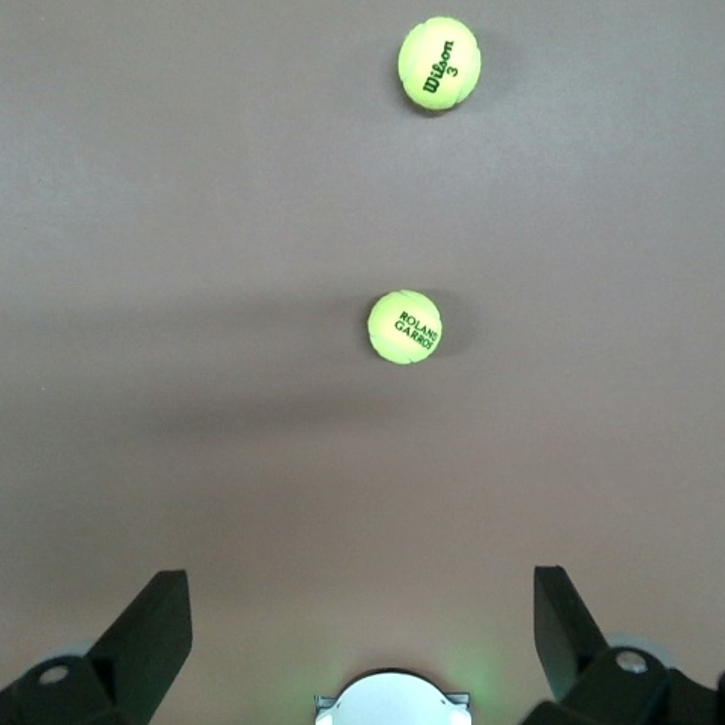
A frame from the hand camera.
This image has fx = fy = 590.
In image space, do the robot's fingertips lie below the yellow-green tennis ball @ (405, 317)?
Yes.

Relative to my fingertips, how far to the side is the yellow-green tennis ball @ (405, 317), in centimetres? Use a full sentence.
The arm's lateral step to align the jaws with the yellow-green tennis ball @ (405, 317) is 1.9 cm to the right.

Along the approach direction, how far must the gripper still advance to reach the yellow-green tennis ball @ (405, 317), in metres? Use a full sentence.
The along-axis distance from the fingertips to the yellow-green tennis ball @ (405, 317) works out to 0.371 m.

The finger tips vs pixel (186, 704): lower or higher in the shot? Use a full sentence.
The finger tips are higher in the shot.

